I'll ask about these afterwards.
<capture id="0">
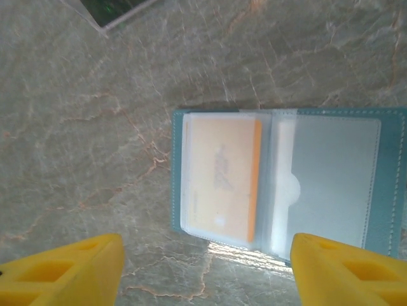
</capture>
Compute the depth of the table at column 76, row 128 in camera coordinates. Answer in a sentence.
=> The distance from the camera to the table at column 76, row 128 is 0.276m.
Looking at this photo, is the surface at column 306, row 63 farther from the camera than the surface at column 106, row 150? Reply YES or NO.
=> NO
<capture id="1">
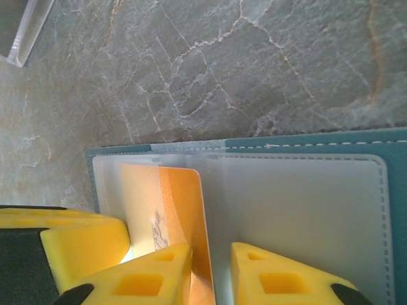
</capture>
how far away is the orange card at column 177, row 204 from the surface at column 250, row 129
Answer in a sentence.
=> The actual distance between the surface at column 250, row 129 and the orange card at column 177, row 204 is close to 0.041m.
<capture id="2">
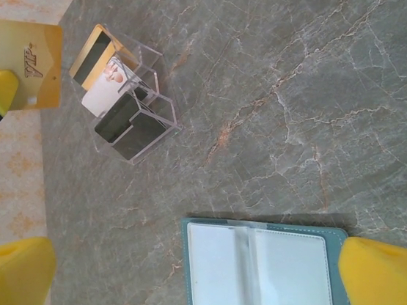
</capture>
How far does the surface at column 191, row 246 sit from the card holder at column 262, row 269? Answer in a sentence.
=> The distance of the card holder at column 262, row 269 from the surface at column 191, row 246 is about 0.076m.
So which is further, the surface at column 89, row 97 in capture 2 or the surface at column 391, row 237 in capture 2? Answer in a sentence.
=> Between the surface at column 89, row 97 in capture 2 and the surface at column 391, row 237 in capture 2, the one lying at greater depth is the surface at column 89, row 97 in capture 2.
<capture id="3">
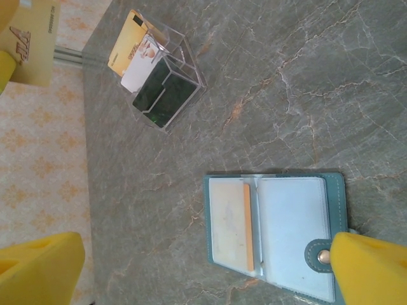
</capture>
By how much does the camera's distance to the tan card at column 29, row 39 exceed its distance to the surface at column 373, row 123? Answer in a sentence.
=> From the viewpoint, the tan card at column 29, row 39 is farther than the surface at column 373, row 123 by approximately 0.058m.
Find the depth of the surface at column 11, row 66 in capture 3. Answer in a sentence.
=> The surface at column 11, row 66 in capture 3 is at a depth of 0.229m.
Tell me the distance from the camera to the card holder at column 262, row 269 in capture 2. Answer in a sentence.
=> The image puts the card holder at column 262, row 269 in capture 2 at a depth of 0.214m.
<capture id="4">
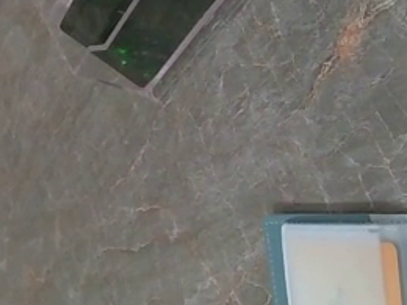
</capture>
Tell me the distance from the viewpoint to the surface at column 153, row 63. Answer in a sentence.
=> The camera sees the surface at column 153, row 63 at a depth of 0.318m.
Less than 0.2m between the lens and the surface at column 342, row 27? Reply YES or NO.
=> NO
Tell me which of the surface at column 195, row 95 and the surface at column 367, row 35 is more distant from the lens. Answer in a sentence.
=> As for the surface at column 195, row 95 and the surface at column 367, row 35, the farther away is the surface at column 195, row 95.
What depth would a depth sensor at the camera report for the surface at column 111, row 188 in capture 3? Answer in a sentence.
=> Looking through the camera, the surface at column 111, row 188 in capture 3 is about 0.541m away.
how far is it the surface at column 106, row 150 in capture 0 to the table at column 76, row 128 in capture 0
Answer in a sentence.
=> The surface at column 106, row 150 in capture 0 and the table at column 76, row 128 in capture 0 sit about 0.053m from each other.
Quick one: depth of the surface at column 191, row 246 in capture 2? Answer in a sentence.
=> The distance from the camera to the surface at column 191, row 246 in capture 2 comes out to 0.267m.
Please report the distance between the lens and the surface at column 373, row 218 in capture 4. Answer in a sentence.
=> The surface at column 373, row 218 in capture 4 lies at roughly 0.230m from the camera.
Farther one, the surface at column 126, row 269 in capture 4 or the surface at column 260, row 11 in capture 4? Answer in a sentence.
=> Of the surface at column 126, row 269 in capture 4 and the surface at column 260, row 11 in capture 4, the one farther from the camera is the surface at column 126, row 269 in capture 4.
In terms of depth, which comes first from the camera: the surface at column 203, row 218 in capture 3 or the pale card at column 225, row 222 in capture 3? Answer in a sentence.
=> Out of the surface at column 203, row 218 in capture 3 and the pale card at column 225, row 222 in capture 3, closest to the camera is the pale card at column 225, row 222 in capture 3.
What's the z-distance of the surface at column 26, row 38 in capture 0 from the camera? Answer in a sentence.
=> The surface at column 26, row 38 in capture 0 sits 0.309m from the camera.
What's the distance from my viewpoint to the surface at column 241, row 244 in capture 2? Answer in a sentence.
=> From the lens, the surface at column 241, row 244 in capture 2 is about 0.229m away.
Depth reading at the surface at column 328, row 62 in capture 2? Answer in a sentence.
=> The surface at column 328, row 62 in capture 2 is at a depth of 0.188m.
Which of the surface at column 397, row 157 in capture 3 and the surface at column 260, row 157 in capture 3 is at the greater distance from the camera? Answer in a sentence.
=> Of the surface at column 397, row 157 in capture 3 and the surface at column 260, row 157 in capture 3, the one farther from the camera is the surface at column 260, row 157 in capture 3.
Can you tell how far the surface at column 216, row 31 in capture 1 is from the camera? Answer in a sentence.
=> The range from the camera to the surface at column 216, row 31 in capture 1 is 0.086m.
